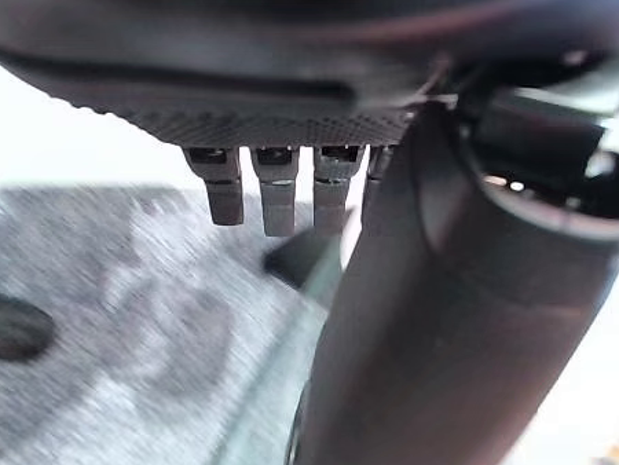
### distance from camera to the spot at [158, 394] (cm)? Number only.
58.6

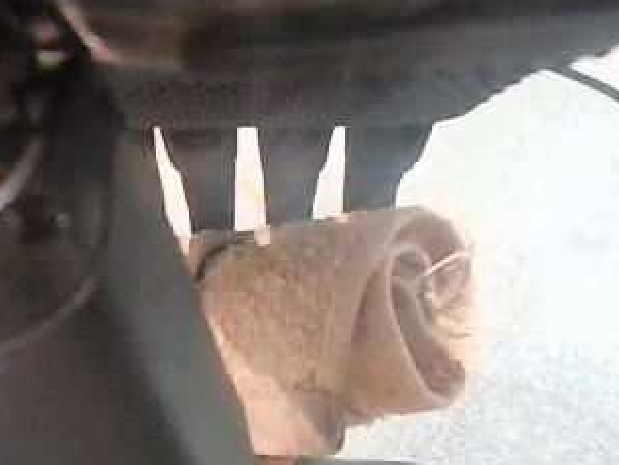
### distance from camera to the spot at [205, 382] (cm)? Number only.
7.8

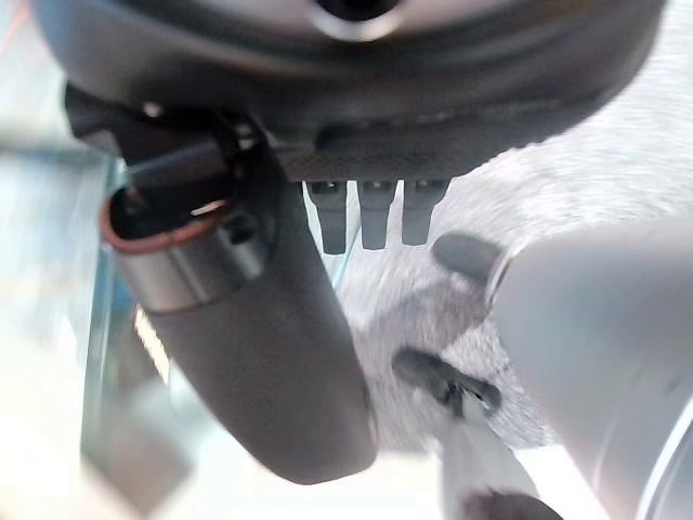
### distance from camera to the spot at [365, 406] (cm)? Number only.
10.2

